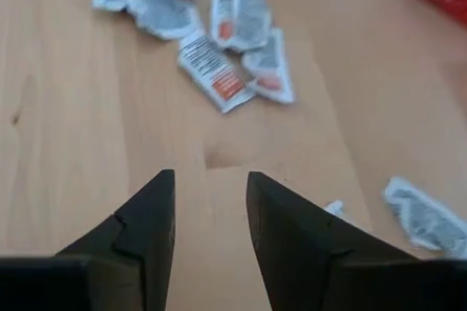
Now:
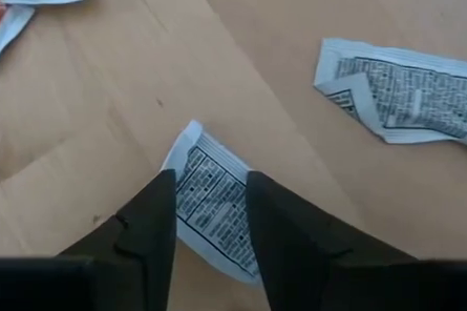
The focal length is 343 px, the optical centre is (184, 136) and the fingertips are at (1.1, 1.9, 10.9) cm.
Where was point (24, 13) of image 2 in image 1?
[250, 93]
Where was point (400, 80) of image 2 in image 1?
[426, 211]
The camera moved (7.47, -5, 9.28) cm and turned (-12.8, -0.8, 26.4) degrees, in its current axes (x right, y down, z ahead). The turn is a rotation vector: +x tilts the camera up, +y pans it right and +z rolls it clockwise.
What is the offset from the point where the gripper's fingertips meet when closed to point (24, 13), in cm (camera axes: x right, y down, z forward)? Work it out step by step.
Same point in image 1: (250, 93)
Lens distortion: small
With the camera's turn undone = (250, 93) rotated by (12.8, 0.8, -26.4) degrees = (213, -14)
Shift in x = 213 - 24 = 189 px
Pixels from centre = 213 - 184 = 29 px
Depth = (focal length * move right - pixels from centre * move ahead) / shift = (343 * 7.47 - 29 * 9.28) / 189 = (2562.21 - 269.12) / 189 = 2293.09 / 189 = 12.1 cm
Right of the camera = (x - centre x) * depth / focal length = (24 - 184) * 12.1 / 343 = -5.6 cm
Down from the camera = (y - centre y) * depth / focal length = (13 - 136) * 12.1 / 343 = -4.3 cm
Offset = (right, down, depth) - fingertips = (-5.6, -4.3, 12.1) - (1.1, 1.9, 10.9) = (-6.7, -6.2, 1.2) cm
Between the fingers? no
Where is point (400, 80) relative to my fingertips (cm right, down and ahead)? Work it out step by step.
Same point in image 1: (426, 211)
Lens distortion: small
With the camera's turn undone = (426, 211) rotated by (12.8, 0.8, -26.4) degrees = (427, 18)
Shift in y = 18 - 80 = -62 px
Pixels from centre = 18 - 136 = -118 px
Depth = (focal length * move down - pixels from centre * move ahead) / shift = (343 * (-5) - (-118) * 9.28) / (-62) = (-1715 - (-1095.04)) / (-62) = -619.96 / (-62) = 10.0 cm
Right of the camera = (x - centre x) * depth / focal length = (400 - 184) * 10.0 / 343 = 6.3 cm
Down from the camera = (y - centre y) * depth / focal length = (80 - 136) * 10.0 / 343 = -1.6 cm
Offset = (right, down, depth) - fingertips = (6.3, -1.6, 10.0) - (1.1, 1.9, 10.9) = (5.2, -3.5, -0.9) cm
Between the fingers? no
